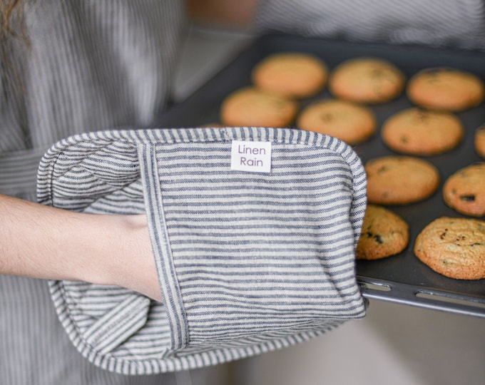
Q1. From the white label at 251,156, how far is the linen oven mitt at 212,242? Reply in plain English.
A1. Roughly 0.062m.

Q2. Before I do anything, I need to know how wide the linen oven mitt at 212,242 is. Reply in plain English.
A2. My estimate is 0.206m.

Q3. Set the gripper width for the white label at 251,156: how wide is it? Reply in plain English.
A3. 0.026m

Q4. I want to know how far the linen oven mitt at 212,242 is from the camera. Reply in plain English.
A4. It's 0.522m away.

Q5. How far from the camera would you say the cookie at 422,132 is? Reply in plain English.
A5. Estimated at 0.732m.

